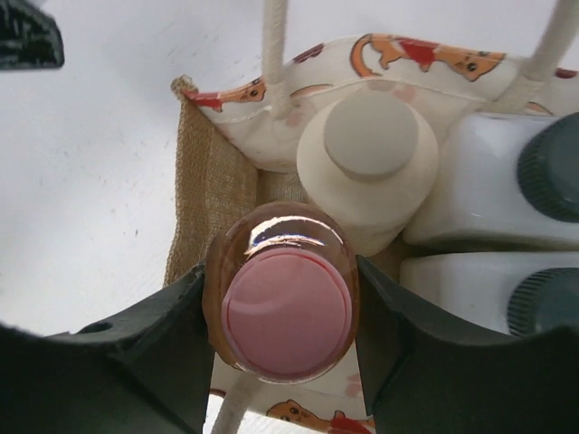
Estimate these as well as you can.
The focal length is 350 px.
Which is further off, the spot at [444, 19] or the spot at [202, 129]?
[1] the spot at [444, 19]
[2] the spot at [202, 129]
1
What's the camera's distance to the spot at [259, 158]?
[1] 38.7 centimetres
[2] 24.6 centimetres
2
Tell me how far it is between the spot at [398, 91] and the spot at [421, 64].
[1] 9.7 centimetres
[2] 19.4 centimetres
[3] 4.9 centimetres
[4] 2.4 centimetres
4
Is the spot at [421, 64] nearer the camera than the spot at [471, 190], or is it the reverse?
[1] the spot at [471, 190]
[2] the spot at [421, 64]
1
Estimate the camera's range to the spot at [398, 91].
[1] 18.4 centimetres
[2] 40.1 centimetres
1
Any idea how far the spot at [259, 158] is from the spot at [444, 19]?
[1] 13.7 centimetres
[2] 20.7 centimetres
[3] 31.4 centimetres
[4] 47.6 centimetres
2
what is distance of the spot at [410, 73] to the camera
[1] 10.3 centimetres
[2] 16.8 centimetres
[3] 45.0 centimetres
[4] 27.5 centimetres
2
